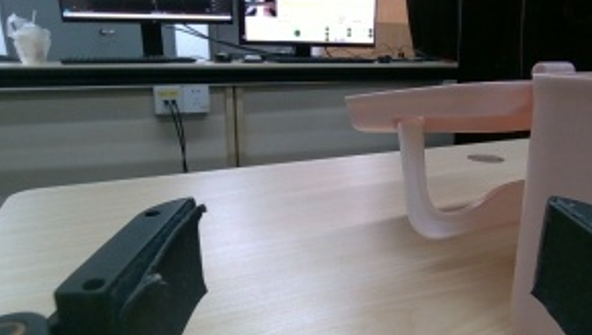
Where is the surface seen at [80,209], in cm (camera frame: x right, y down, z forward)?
(-19.4, 3.8, 41.1)

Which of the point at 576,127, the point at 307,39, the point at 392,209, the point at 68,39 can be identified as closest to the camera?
the point at 576,127

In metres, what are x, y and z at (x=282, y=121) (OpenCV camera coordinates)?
(-0.031, -0.113, 1.122)

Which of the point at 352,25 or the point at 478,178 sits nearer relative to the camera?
the point at 478,178

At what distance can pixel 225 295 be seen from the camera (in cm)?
26.8

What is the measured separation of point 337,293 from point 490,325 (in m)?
0.089

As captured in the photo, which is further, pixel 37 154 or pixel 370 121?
pixel 37 154

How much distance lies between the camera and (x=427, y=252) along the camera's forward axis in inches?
12.55

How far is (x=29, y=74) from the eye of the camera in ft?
2.996

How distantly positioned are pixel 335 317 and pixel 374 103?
0.474 feet

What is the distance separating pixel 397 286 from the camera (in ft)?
0.897

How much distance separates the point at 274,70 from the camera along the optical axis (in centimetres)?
107.8

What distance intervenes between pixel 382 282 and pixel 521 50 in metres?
1.232

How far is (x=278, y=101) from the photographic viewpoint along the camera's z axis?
43.63 inches

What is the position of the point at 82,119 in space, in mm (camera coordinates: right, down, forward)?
(-448, -100, 971)

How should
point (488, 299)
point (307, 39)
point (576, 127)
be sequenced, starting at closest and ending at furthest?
point (576, 127) < point (488, 299) < point (307, 39)

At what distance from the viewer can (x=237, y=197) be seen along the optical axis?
0.440 meters

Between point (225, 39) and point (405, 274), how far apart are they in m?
1.171

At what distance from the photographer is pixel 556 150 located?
0.569 ft

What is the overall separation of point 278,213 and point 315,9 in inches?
41.36

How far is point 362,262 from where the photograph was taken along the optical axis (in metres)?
0.306

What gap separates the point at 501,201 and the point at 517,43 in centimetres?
115.8

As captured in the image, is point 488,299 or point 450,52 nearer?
point 488,299
